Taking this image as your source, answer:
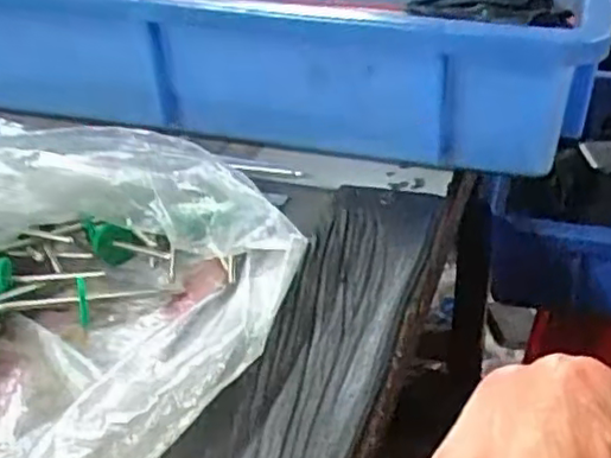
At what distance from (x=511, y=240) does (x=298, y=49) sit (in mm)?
188

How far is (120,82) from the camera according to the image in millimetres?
431

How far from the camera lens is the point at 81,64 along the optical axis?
43.5cm

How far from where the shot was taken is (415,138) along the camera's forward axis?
374 mm

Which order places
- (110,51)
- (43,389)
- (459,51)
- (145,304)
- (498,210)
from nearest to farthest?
(43,389) < (145,304) < (459,51) < (110,51) < (498,210)

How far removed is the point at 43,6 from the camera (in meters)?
0.42

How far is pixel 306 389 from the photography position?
235 millimetres

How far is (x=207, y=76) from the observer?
1.306 ft

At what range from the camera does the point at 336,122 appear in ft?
1.27

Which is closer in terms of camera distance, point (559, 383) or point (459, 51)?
point (559, 383)

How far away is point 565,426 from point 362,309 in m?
0.12

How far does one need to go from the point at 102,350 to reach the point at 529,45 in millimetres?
214

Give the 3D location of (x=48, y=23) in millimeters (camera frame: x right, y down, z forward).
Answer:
(-137, -109, 424)

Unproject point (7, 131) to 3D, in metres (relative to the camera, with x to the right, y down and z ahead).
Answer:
(-0.140, -0.046, 0.373)

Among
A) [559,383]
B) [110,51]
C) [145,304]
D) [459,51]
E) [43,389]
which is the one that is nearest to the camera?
[559,383]

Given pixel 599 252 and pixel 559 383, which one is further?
pixel 599 252

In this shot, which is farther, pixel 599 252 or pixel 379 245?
pixel 599 252

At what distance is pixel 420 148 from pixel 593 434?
0.24m

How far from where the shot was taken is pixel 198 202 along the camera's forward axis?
0.32 m

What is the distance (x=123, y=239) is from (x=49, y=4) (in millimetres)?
168

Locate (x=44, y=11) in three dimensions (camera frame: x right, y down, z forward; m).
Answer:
(-0.137, -0.114, 0.419)

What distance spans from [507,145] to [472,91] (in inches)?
1.26

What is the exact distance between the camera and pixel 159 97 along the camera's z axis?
1.390 ft
